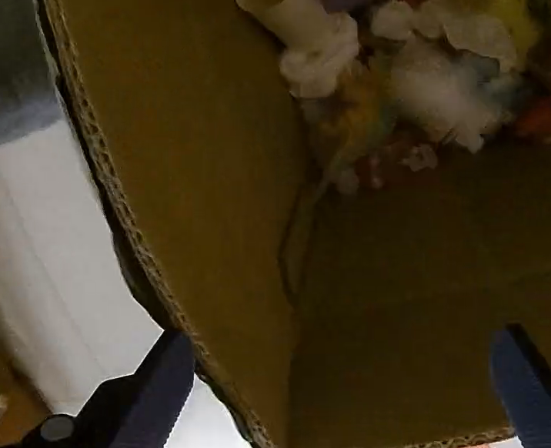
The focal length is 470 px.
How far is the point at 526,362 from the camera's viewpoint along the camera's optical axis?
0.089 meters

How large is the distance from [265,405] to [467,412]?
0.234 ft

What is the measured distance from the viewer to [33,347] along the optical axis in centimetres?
67.4

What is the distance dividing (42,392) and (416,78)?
0.753 meters

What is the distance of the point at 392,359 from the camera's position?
18.4 centimetres

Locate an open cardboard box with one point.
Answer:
[187, 145]

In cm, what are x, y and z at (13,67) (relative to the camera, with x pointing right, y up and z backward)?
(-16.0, 9.0, -24.1)

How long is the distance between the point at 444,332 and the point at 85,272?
0.526m

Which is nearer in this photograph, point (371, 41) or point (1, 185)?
point (371, 41)

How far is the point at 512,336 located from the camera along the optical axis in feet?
0.323

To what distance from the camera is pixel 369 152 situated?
0.368m

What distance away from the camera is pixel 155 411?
9.5cm

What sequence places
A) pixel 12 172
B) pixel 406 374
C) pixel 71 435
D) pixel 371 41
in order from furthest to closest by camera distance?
pixel 12 172
pixel 371 41
pixel 406 374
pixel 71 435

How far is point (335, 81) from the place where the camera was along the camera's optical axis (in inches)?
13.73

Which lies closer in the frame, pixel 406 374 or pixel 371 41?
pixel 406 374

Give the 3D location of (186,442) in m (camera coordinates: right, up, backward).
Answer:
(-0.145, -0.332, -0.665)

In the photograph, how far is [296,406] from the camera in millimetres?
177

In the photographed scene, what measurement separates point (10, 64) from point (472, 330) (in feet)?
0.928
